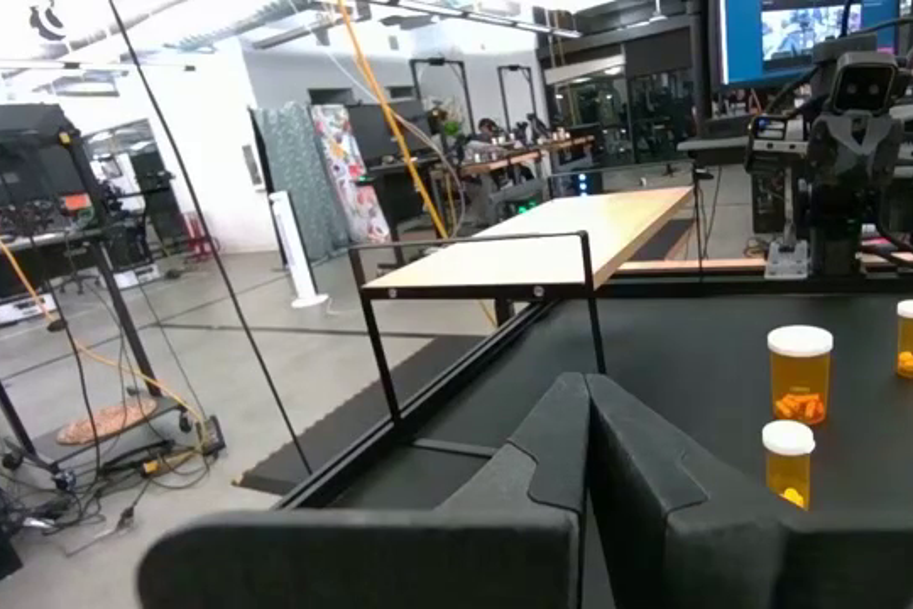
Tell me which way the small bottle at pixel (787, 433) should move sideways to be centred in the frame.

left

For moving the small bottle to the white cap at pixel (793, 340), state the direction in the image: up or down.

up

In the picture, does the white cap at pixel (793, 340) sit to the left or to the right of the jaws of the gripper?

right

